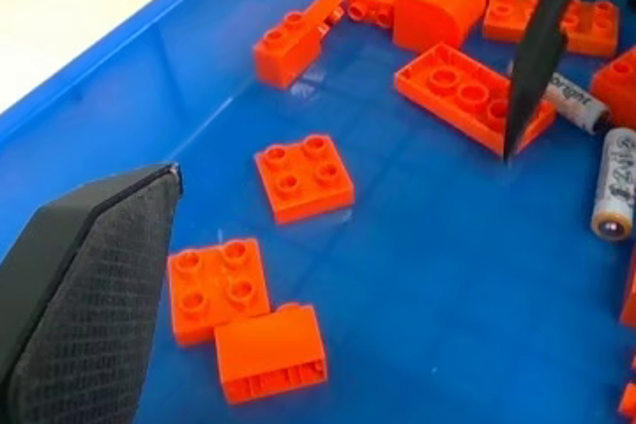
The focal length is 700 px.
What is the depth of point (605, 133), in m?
0.275
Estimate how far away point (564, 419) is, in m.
0.199
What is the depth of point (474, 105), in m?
0.276
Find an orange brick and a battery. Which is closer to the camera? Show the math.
Orange brick: at (271, 354), depth ≈ 20.3 cm
Battery: at (615, 195), depth ≈ 23.8 cm
Comparison: 20.3 < 23.8
Closer: orange brick
